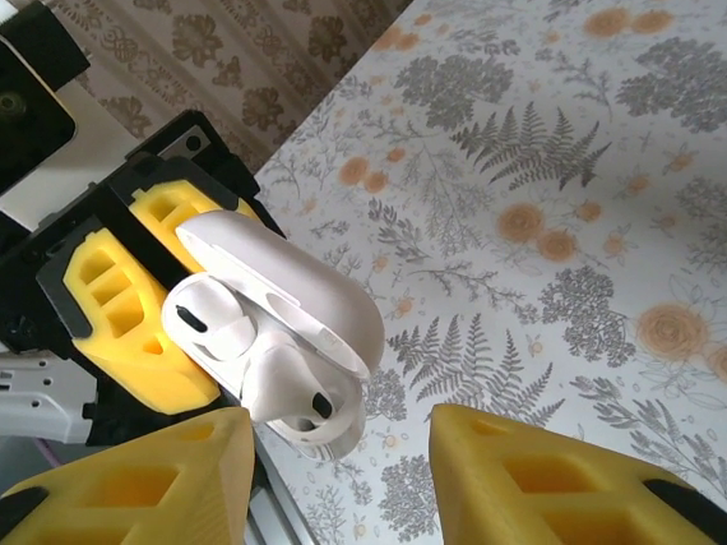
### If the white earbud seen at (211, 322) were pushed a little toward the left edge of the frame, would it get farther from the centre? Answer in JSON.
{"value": "yes"}

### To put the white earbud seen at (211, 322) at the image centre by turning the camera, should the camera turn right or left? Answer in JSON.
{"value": "left"}

